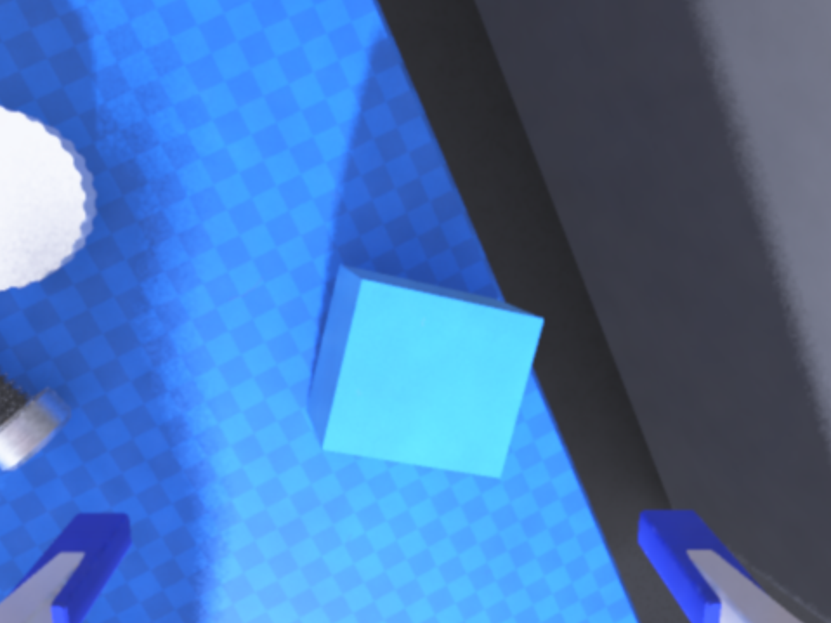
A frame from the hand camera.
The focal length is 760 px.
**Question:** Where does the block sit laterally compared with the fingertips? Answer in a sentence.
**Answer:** It comes to 0.4 inches to the right.

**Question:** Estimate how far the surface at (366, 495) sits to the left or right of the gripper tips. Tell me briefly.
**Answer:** Probably 0.2 inches to the left.

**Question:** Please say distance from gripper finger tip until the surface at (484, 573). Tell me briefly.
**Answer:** Around 5.4 inches to the surface at (484, 573).

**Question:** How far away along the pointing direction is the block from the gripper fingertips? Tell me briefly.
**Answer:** Around 2.6 inches forward.

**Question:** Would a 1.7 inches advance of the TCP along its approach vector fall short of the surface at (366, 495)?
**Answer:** Yes

